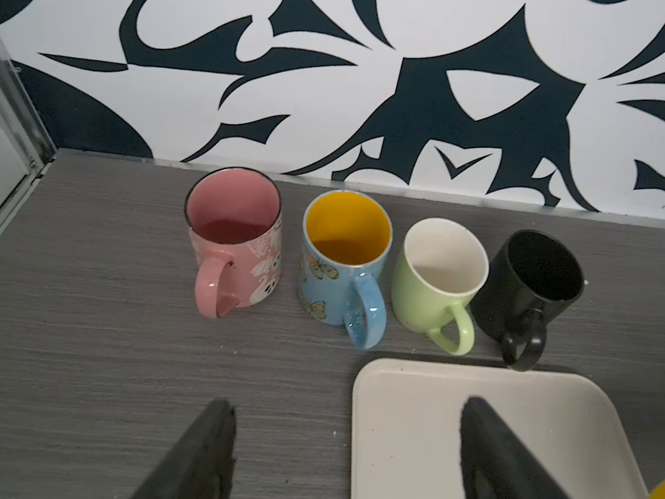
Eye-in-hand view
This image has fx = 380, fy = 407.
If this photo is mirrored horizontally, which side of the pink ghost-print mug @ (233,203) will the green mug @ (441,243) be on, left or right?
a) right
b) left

b

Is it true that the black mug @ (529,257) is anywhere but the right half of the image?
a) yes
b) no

b

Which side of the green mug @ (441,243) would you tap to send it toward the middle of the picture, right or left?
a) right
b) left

a

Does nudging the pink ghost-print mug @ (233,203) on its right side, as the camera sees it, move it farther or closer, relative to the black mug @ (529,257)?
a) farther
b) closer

a

